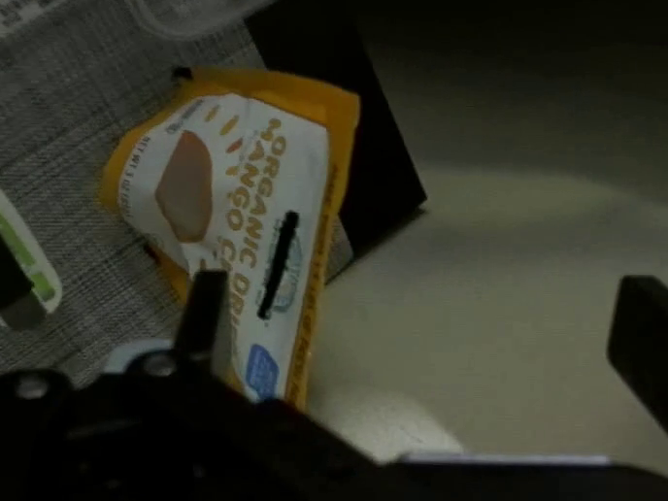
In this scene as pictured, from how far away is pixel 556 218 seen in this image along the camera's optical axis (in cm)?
44.3

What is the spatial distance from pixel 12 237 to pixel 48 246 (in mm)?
62

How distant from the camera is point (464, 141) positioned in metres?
0.538

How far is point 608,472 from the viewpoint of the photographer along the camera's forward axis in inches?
3.89

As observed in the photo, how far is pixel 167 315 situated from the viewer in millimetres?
434

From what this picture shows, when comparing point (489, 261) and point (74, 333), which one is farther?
point (489, 261)

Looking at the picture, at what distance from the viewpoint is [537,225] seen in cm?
44.6

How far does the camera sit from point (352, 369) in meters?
0.420

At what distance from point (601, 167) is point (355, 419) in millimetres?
223

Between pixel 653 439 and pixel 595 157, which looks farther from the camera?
pixel 595 157

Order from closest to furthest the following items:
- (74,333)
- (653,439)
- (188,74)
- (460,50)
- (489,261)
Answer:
(653,439), (188,74), (74,333), (489,261), (460,50)

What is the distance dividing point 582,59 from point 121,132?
1.177ft

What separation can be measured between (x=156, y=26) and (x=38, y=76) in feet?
0.218

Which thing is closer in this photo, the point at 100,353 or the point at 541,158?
the point at 100,353

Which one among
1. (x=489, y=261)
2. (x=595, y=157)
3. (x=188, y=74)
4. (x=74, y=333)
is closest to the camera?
(x=188, y=74)

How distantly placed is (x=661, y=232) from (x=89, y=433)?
1.211ft

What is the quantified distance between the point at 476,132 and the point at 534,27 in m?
0.138

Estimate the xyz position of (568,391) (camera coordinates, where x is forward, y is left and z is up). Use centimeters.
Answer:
(35.8, -11.3, -6.8)

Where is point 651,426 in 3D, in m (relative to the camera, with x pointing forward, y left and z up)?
(0.331, -0.140, -0.078)

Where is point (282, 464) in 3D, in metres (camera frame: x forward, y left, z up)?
(0.086, 0.006, -0.026)

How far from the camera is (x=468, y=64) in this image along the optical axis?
612 mm

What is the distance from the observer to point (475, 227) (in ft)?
1.531

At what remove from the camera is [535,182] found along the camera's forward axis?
476 millimetres
